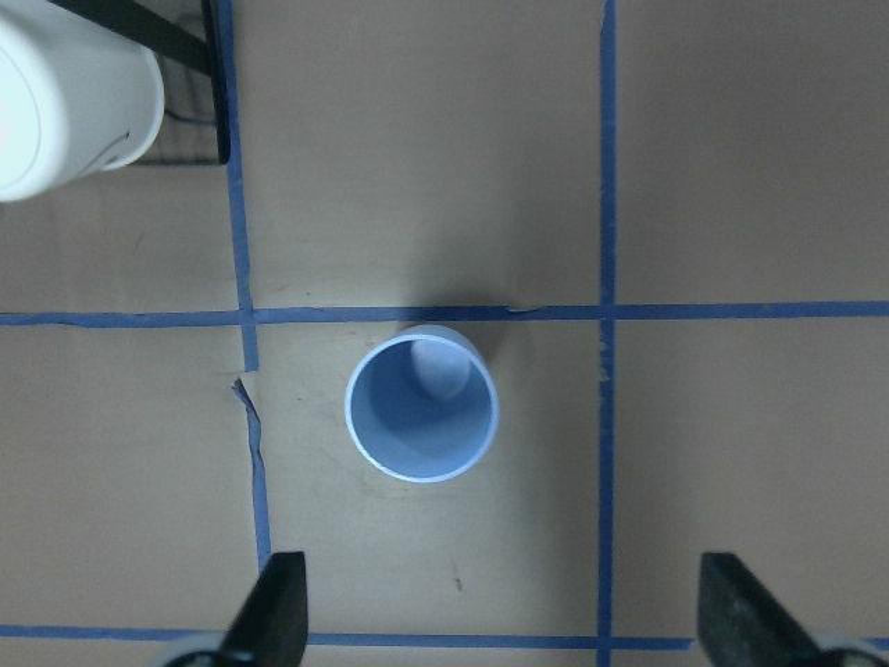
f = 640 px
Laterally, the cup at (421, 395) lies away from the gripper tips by 3.3 cm to the left.
